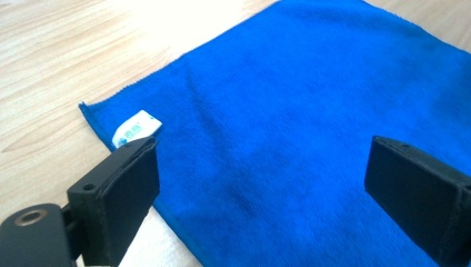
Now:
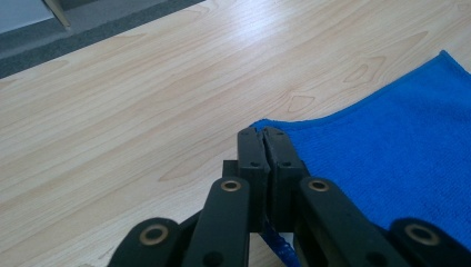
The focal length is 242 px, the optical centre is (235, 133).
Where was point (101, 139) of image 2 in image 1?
out of view
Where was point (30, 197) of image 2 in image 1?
out of view
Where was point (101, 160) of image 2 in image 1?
out of view
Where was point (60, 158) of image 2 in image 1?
out of view
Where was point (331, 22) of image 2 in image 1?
out of view
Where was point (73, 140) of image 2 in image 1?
out of view
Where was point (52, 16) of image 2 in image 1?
out of view
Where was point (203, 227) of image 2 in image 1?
on the gripper
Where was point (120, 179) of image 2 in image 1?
out of view
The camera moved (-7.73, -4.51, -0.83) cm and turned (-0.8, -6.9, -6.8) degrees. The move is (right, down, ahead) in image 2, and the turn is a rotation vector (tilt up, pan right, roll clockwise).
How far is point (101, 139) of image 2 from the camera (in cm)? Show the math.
Match in image 1: out of view, so can't triangulate
Depth by eye ≈ 20.8 cm
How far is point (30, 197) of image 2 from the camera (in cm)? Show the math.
Match in image 1: out of view, so can't triangulate
Depth by eye ≈ 18.4 cm
